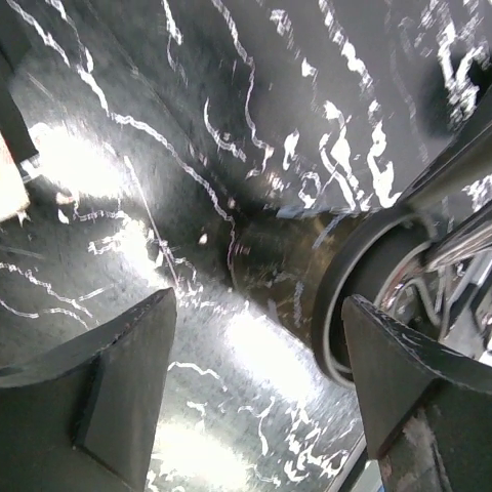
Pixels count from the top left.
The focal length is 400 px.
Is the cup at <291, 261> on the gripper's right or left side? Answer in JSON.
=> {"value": "right"}
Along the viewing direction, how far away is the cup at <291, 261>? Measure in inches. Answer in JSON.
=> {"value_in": 7.5}
